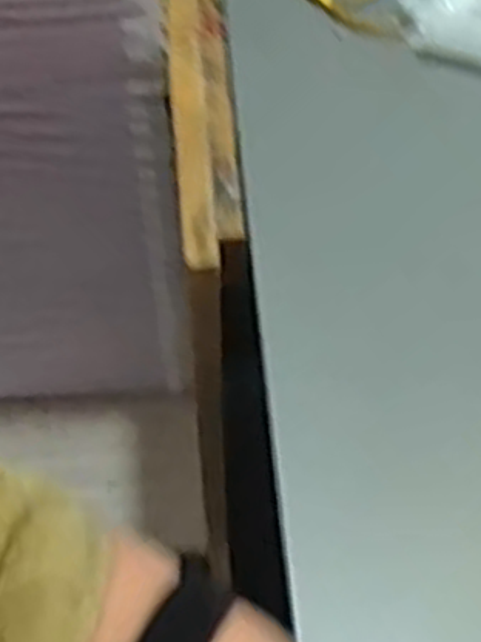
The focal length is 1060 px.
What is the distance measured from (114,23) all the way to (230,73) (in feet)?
0.224

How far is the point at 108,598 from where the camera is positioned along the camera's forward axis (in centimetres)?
31.7

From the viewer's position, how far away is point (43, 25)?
559mm

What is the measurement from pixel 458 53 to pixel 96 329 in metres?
0.364

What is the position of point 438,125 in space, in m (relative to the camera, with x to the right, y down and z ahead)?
(0.101, -0.100, 0.552)

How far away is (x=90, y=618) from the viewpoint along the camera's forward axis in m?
0.314

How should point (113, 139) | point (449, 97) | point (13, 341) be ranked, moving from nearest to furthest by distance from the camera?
1. point (449, 97)
2. point (113, 139)
3. point (13, 341)

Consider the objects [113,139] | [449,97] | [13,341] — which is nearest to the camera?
[449,97]

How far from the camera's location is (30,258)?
2.387 feet

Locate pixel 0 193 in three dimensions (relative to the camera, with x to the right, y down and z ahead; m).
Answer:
(-0.155, -0.082, 0.672)

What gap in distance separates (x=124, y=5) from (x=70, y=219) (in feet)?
0.603

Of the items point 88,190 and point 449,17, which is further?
point 88,190

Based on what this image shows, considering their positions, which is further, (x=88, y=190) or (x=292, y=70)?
(x=88, y=190)

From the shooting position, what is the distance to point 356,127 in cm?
56.5

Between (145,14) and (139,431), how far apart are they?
1.433ft

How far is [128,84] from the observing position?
60.3 cm

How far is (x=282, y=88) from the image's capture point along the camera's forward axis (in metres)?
0.581

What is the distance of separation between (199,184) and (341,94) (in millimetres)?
102

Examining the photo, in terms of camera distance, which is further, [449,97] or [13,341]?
[13,341]

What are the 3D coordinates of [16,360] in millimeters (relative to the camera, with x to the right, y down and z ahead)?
(-179, 31, 833)

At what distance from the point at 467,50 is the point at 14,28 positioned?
238 millimetres

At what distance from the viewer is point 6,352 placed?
32.33 inches

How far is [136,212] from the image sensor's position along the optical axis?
27.34 inches
